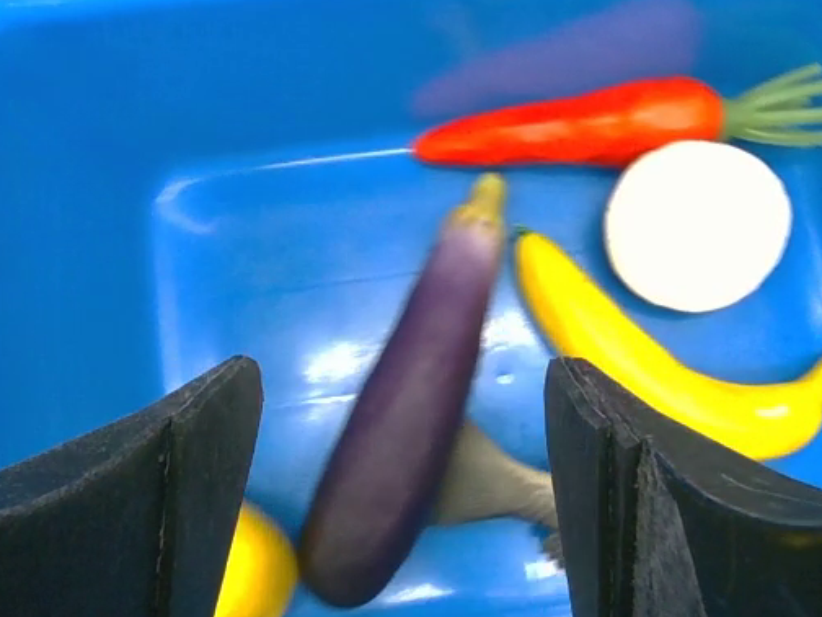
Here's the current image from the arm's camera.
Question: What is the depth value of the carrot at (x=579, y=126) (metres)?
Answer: Maybe 0.323 metres.

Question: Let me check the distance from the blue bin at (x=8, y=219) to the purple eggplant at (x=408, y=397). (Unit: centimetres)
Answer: About 16.4 centimetres, straight-line.

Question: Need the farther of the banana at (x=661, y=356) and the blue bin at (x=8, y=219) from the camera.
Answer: The banana is further away.

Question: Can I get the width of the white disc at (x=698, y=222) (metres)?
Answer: I'd put it at 0.080 metres.

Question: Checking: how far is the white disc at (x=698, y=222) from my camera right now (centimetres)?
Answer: Its depth is about 31.1 centimetres.

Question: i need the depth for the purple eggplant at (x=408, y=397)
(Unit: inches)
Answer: 11.5 inches from the camera.

